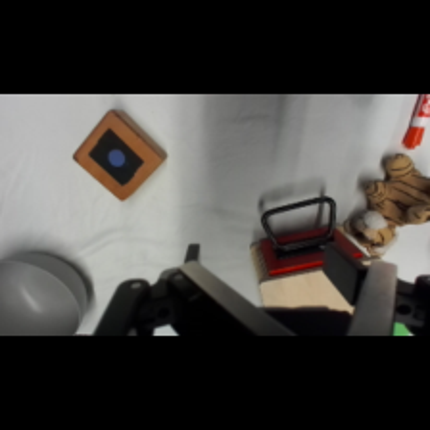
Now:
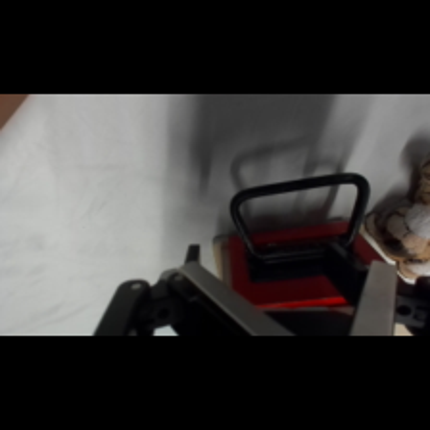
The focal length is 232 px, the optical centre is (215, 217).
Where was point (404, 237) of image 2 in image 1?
[363, 229]
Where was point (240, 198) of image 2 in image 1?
[266, 216]
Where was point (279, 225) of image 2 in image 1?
[291, 232]
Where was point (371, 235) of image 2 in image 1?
[349, 233]
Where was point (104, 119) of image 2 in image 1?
[190, 182]
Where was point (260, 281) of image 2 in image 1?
[282, 259]
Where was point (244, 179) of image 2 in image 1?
[267, 206]
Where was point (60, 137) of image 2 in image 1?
[167, 192]
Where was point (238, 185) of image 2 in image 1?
[264, 209]
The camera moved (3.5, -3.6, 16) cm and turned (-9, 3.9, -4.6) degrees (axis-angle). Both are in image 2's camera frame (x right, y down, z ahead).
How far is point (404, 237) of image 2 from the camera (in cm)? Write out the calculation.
In image 1: (363, 229)
Lens distortion: small
Without the rotation = (363, 229) rotated by (9, -3.9, 4.6) degrees = (342, 204)
Shift in x = 342 - 404 = -62 px
Pixels from centre = 342 - 215 = 127 px
Depth = (focal length * move right - pixels from centre * move ahead) / shift = (232 * 3.5 - 127 * 16) / (-62) = (812 - 2032) / (-62) = -1220 / (-62) = 19.7 cm
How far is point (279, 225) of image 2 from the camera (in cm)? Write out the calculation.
In image 1: (291, 232)
Lens distortion: small
Without the rotation = (291, 232) rotated by (9, -3.9, 4.6) degrees = (274, 201)
Shift in y = 201 - 225 = -24 px
Pixels from centre = 201 - 217 = -16 px
Depth = (focal length * move down - pixels from centre * move ahead) / shift = (232 * (-3.6) - (-16) * 16) / (-24) = (-835.2 - (-256)) / (-24) = -579.2 / (-24) = 24.1 cm
